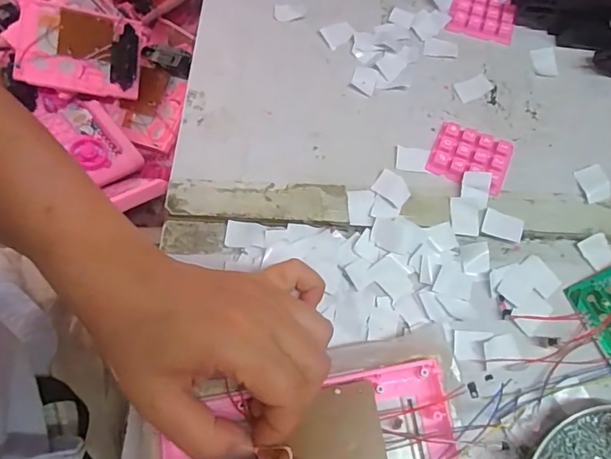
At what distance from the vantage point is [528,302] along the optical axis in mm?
333

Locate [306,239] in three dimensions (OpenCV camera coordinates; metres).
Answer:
(0.001, 0.008, 0.349)

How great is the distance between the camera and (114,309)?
231 mm

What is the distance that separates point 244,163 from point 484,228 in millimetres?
189

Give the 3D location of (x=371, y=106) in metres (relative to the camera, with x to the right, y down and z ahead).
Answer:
(0.055, -0.103, 0.393)

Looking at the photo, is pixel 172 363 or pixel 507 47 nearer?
pixel 172 363

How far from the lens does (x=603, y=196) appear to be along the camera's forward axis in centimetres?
35.3

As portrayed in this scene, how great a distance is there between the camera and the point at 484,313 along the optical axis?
332 mm

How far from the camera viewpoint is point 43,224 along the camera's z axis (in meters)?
0.256

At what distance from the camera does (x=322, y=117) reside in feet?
1.274

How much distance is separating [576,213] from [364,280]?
0.171 metres

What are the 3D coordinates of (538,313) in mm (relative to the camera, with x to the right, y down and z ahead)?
(166, 60, 330)

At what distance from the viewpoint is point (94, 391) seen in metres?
0.365

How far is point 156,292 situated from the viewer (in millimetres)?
235

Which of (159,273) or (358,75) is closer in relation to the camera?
(159,273)

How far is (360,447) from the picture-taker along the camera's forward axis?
270mm

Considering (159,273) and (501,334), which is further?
(501,334)

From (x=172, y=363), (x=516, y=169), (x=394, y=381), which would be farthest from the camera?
(x=516, y=169)

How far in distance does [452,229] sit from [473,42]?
186mm

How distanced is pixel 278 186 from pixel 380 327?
12.9cm

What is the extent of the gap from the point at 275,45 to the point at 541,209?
262mm

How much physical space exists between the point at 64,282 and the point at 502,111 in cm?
34.2

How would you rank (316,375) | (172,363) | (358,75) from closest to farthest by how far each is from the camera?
1. (172,363)
2. (316,375)
3. (358,75)
